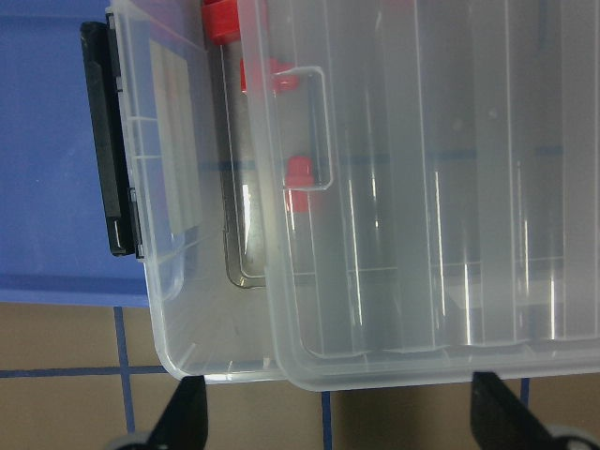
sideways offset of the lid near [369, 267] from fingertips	Right 2.5 in.
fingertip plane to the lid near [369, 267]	13.3 in.
